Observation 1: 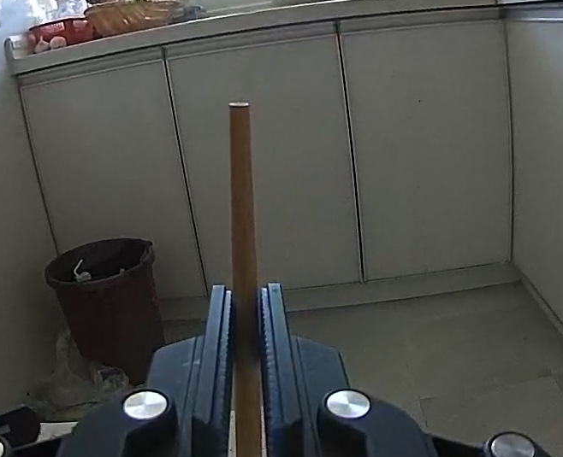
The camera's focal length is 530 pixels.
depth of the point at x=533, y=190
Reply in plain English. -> 43.2 in.
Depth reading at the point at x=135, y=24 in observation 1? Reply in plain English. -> Around 47.6 in.
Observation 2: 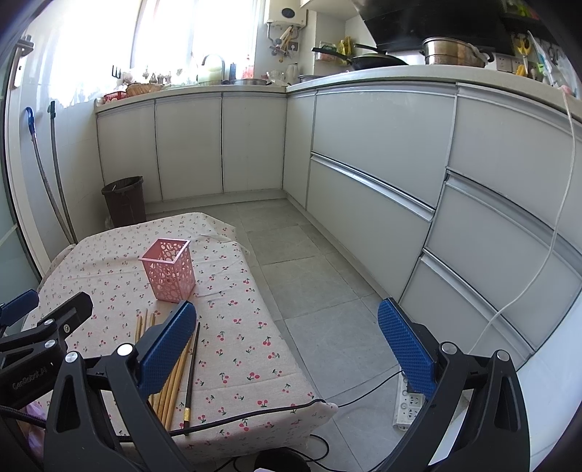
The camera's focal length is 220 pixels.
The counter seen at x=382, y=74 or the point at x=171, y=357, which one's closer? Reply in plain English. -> The point at x=171, y=357 is nearer the lens.
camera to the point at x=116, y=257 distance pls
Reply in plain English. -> About 18.2 in from the camera.
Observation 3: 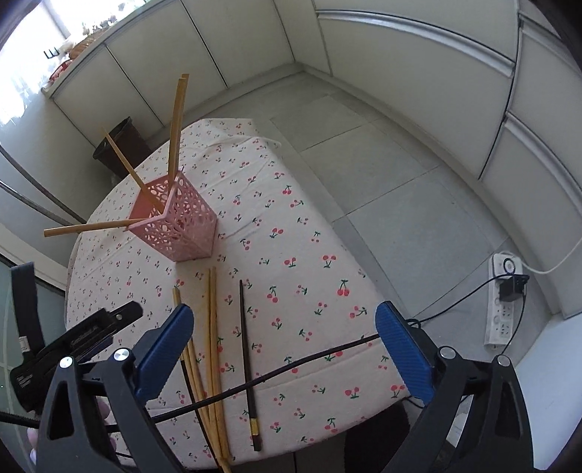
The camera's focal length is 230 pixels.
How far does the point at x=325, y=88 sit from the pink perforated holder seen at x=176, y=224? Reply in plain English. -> It's about 40.1 in.
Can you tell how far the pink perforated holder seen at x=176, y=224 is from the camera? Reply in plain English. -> 8.8 in.
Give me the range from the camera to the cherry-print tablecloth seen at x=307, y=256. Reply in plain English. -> Close to 9.9 in.
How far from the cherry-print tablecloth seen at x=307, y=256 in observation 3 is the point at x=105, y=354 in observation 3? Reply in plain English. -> They're about 14.8 in apart.
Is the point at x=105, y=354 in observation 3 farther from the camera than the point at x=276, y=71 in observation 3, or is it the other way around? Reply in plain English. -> the point at x=276, y=71 in observation 3
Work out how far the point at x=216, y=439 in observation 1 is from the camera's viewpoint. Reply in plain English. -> I'd estimate 3.0 in.
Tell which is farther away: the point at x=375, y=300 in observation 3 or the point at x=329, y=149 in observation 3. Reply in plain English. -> The point at x=329, y=149 in observation 3 is further away.
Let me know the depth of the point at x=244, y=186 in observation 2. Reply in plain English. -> That's 55.5 in.
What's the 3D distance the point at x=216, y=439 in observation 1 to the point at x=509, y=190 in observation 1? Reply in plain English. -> About 50.9 in apart.
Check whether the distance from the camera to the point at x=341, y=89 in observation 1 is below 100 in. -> Yes
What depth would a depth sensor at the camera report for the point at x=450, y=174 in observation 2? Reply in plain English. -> About 15.9 in.
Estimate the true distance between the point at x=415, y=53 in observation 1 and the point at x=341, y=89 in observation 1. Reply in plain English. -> It comes to 7.4 in.
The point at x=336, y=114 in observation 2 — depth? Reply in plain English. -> I'd say 30.8 in.
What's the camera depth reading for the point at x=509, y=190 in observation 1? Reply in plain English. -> Looks like 48.3 in.
